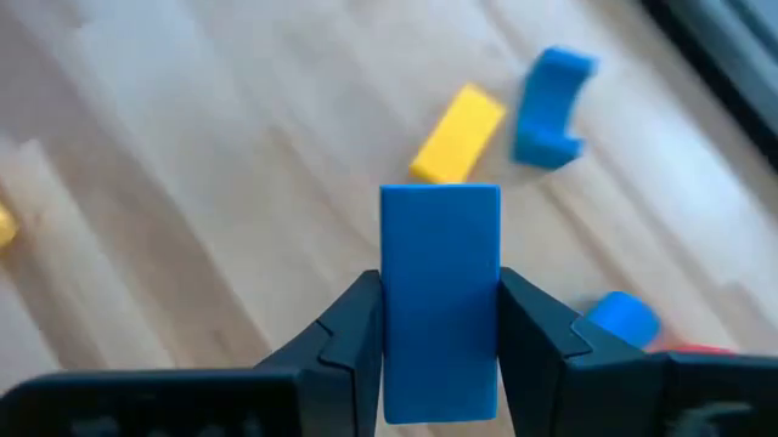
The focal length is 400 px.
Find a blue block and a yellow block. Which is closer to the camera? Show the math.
Blue block: pixel (439, 217), depth ≈ 9.6 cm
Yellow block: pixel (444, 162), depth ≈ 22.2 cm
Comparison: 9.6 < 22.2
Closer to the camera: blue block
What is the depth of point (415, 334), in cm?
9.7
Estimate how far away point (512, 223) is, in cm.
23.6
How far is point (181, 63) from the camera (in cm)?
23.1
